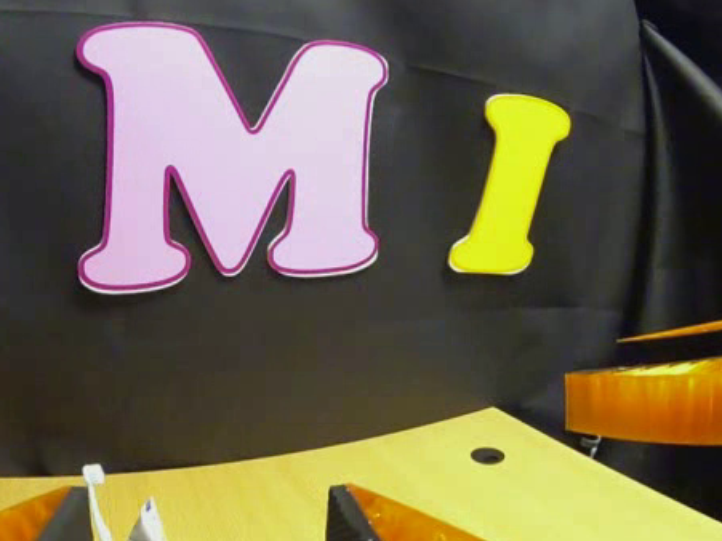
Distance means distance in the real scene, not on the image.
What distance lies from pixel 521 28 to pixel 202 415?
0.777 meters

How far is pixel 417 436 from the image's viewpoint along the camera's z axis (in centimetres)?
81.8

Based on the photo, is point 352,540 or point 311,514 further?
point 311,514

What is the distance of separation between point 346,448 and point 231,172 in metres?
0.507

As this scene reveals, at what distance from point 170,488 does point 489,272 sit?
1.884 ft

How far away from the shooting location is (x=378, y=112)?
596 mm

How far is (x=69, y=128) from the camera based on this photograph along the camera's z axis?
0.416 metres

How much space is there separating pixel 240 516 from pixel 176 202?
1.401ft

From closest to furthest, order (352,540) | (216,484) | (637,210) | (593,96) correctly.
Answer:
1. (352,540)
2. (216,484)
3. (593,96)
4. (637,210)

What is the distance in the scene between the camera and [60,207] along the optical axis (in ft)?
1.420

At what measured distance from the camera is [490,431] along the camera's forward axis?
84.6cm

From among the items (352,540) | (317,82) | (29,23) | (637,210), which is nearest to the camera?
(352,540)

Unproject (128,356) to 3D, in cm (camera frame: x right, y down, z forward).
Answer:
(-26.0, 11.4, 53.2)

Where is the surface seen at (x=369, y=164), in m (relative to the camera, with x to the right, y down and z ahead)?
(0.014, -0.144, 0.608)

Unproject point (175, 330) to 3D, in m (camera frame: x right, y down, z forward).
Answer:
(-0.208, 0.079, 0.548)

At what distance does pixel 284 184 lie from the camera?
55.5 cm

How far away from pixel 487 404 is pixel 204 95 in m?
0.764

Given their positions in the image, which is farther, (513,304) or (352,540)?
(513,304)

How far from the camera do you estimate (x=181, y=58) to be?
45.2cm

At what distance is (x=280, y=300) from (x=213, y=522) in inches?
12.51

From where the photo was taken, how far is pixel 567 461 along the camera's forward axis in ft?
2.454

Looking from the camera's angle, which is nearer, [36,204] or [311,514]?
[36,204]

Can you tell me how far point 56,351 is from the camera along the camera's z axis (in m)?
0.486
